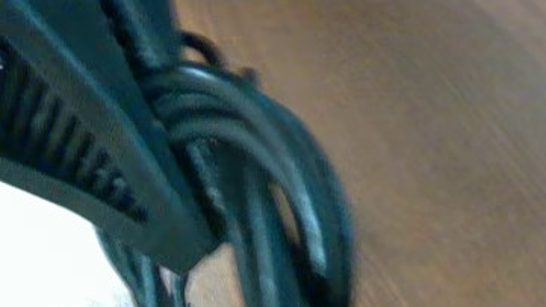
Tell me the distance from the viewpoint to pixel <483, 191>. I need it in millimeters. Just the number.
390
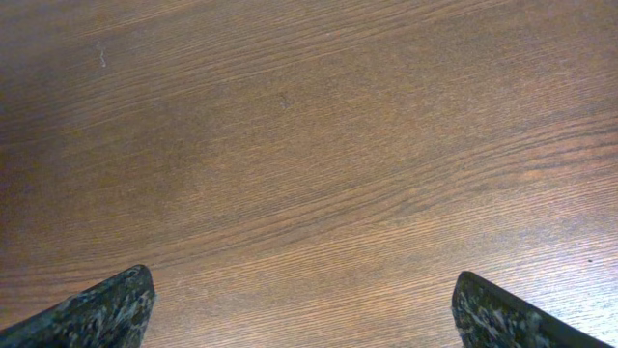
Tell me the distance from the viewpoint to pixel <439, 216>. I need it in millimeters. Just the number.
271
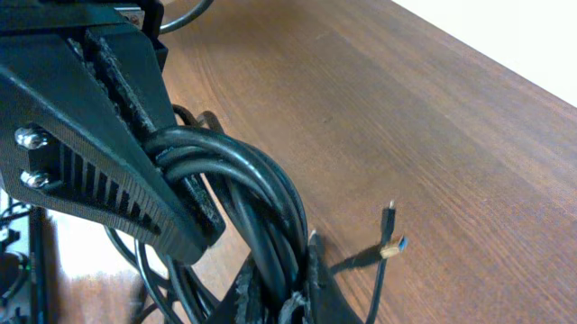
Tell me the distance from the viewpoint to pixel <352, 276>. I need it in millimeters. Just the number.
334
